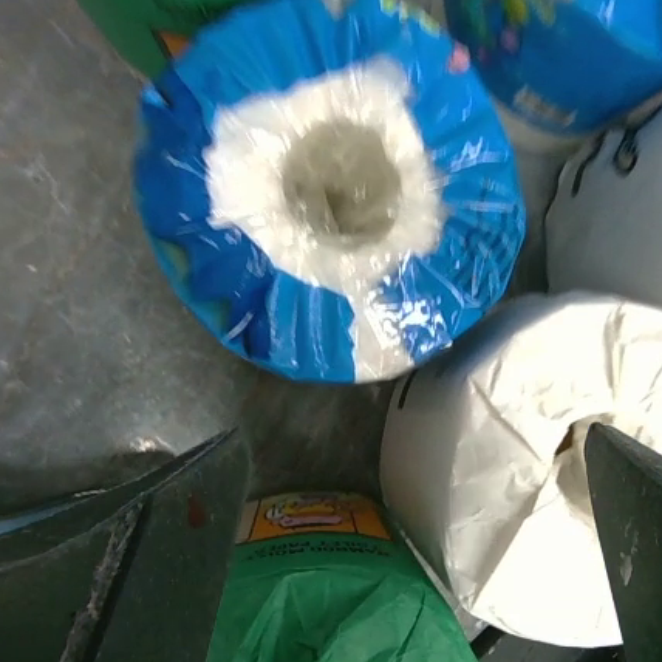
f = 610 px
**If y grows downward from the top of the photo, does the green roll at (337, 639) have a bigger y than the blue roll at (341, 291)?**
Yes

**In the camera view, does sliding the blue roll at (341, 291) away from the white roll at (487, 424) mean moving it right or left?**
Left

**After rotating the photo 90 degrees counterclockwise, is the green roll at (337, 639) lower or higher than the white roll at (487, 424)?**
Lower

